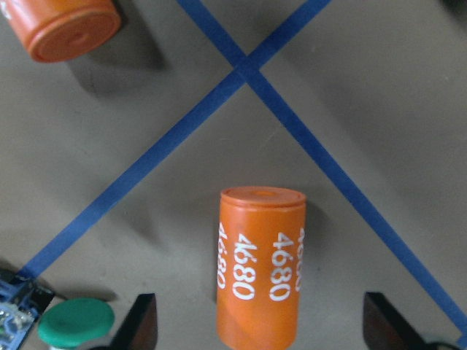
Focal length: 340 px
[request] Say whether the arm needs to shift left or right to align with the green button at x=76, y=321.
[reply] Left.
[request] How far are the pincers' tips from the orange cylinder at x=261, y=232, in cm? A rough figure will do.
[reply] 3 cm.
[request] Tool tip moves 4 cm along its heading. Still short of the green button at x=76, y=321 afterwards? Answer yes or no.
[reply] No.
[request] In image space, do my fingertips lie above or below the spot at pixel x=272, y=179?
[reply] Below.
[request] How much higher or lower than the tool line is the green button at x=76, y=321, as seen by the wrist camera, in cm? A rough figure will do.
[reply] 2 cm down.
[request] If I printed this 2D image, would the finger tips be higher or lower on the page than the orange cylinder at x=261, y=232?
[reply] Lower.
